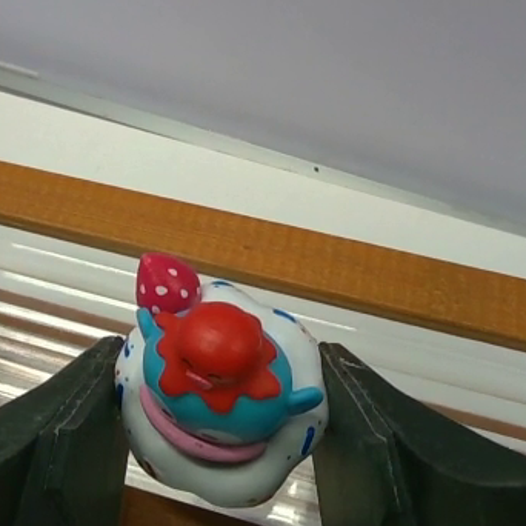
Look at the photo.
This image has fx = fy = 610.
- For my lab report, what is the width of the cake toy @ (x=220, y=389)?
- About 3.9 cm, judging by the image.
